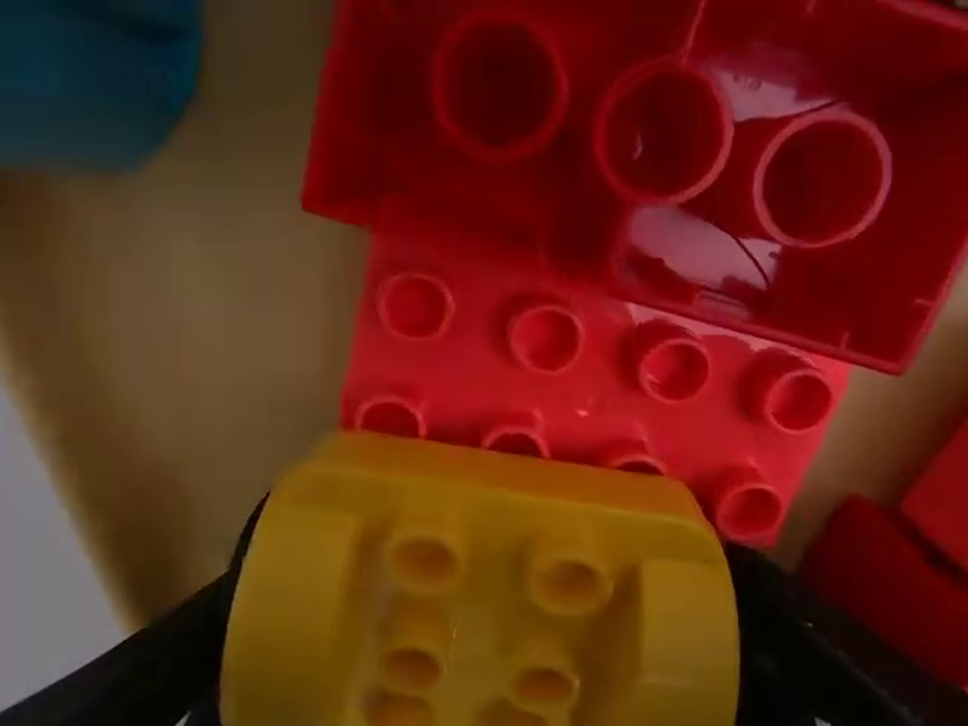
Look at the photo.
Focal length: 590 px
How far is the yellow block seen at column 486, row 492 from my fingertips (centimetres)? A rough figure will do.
About 4 cm from the yellow block seen at column 486, row 492.
